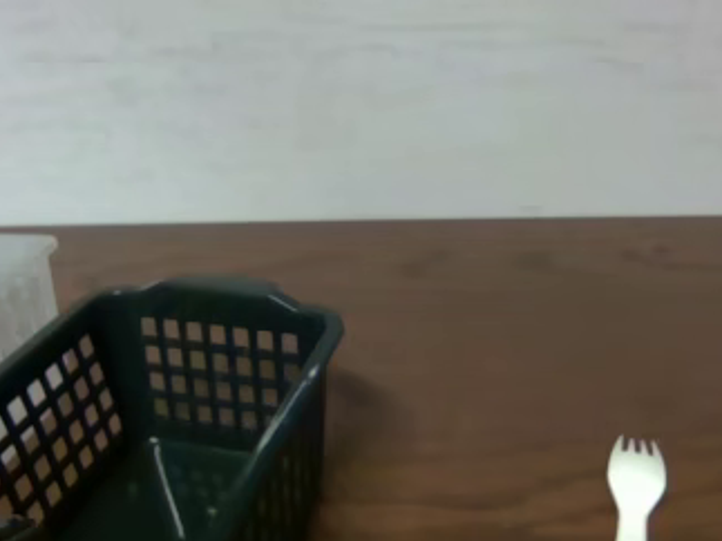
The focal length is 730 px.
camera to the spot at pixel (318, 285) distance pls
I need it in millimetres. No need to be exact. The spot at pixel (318, 285) sits about 524 mm away.
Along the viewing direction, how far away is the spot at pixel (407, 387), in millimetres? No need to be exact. About 407 mm from the camera.
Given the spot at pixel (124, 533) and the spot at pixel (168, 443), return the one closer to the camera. I'd say the spot at pixel (124, 533).
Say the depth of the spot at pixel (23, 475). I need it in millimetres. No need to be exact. That's 306 mm.
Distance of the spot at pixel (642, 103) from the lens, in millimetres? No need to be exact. Depth: 562 mm.
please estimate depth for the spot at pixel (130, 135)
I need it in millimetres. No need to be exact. Approximately 607 mm.
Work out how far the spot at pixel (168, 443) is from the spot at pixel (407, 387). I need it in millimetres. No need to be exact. I get 133 mm.
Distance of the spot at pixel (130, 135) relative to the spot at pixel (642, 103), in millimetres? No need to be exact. Close to 409 mm.
